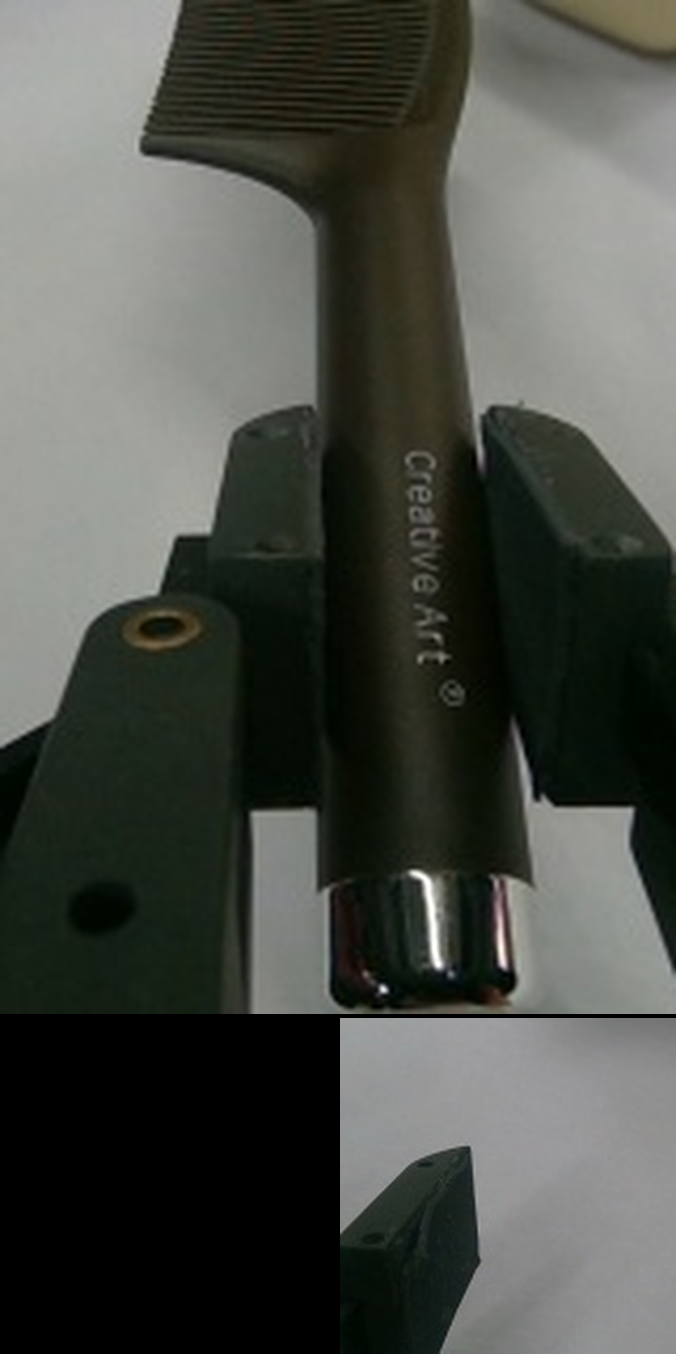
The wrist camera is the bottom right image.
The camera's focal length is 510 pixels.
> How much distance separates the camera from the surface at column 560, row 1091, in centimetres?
around 20 cm
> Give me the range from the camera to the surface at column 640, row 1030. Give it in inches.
around 9 in
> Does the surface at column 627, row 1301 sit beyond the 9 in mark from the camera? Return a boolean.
false
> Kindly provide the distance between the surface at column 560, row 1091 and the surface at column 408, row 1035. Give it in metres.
around 0.06 m
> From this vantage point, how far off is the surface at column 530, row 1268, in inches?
around 6 in
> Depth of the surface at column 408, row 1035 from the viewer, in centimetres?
around 20 cm
